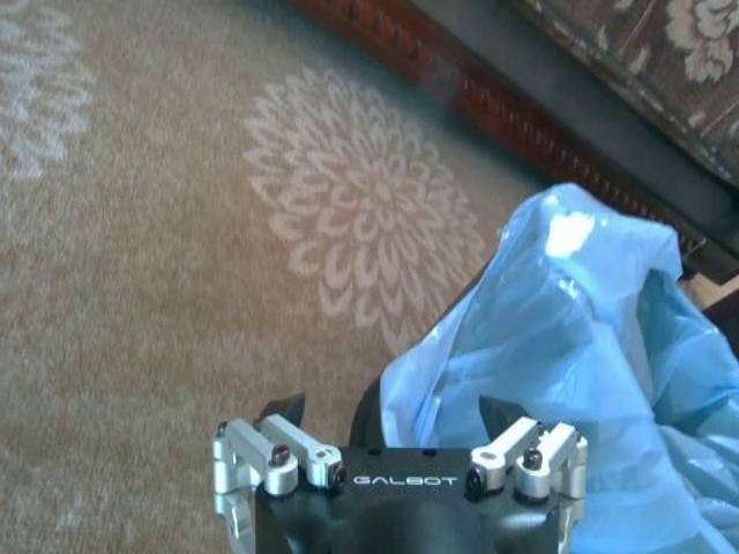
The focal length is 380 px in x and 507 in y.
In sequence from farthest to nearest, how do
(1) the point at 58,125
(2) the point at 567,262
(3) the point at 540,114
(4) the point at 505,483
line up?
1. (3) the point at 540,114
2. (1) the point at 58,125
3. (2) the point at 567,262
4. (4) the point at 505,483

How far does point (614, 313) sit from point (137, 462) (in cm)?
34.8

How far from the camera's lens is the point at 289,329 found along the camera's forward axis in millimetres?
419

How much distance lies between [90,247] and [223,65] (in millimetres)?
304

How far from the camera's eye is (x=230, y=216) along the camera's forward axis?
44.3 centimetres

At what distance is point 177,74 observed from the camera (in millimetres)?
499

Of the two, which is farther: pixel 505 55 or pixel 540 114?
pixel 540 114

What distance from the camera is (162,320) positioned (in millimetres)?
352

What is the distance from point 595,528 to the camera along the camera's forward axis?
189mm

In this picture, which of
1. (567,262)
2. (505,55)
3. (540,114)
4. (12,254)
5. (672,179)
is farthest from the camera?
(672,179)

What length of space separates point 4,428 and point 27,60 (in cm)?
30.4

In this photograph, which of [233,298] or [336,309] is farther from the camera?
[336,309]

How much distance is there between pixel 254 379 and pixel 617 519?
0.306m

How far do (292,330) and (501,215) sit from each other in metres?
0.546

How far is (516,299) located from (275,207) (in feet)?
1.126

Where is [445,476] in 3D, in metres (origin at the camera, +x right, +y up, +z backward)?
(0.024, -0.051, -0.129)

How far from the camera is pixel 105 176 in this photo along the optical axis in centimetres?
38.4

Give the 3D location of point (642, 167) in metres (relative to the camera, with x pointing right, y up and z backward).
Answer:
(0.612, 0.193, -0.856)

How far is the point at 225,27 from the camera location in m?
0.598

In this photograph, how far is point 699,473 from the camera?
0.830 ft

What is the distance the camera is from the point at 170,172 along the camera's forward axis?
426 mm

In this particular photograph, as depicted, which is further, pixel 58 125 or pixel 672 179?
pixel 672 179

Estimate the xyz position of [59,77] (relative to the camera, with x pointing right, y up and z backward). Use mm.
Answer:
(-344, 165, -407)
